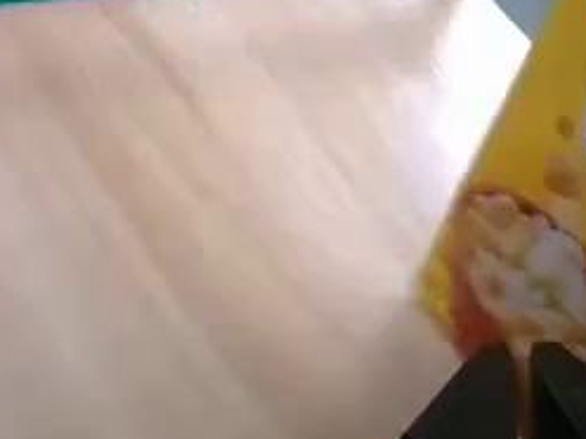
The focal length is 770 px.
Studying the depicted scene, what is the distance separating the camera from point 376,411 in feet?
0.41

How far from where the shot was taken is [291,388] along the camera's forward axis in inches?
4.90

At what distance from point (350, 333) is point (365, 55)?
0.08 meters

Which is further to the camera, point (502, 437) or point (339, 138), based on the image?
point (339, 138)

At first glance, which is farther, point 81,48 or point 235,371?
point 81,48

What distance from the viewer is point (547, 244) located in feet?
0.36

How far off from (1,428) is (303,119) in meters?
0.08

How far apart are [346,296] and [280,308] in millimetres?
12

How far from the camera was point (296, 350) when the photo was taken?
0.424 ft

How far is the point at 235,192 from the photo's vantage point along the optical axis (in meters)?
0.15

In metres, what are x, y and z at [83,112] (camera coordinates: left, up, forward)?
(0.038, 0.020, 0.156)

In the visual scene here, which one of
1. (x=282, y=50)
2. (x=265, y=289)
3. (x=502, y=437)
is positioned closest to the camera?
(x=502, y=437)

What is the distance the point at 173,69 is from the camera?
0.17 m

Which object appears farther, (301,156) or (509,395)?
(301,156)

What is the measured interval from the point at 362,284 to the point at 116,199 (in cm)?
4.5

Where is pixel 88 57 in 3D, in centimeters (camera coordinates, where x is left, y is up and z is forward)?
(3.9, 3.2, 16.6)

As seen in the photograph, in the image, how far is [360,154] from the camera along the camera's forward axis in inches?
6.39

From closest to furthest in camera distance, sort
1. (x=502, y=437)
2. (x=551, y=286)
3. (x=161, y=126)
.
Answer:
1. (x=502, y=437)
2. (x=551, y=286)
3. (x=161, y=126)

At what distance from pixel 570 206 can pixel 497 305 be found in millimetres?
24

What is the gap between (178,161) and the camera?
152 millimetres

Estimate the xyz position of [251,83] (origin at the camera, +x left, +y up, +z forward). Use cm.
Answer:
(0.8, 2.9, 17.0)

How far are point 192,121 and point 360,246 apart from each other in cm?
4.2

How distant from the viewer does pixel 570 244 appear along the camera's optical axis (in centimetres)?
10.7
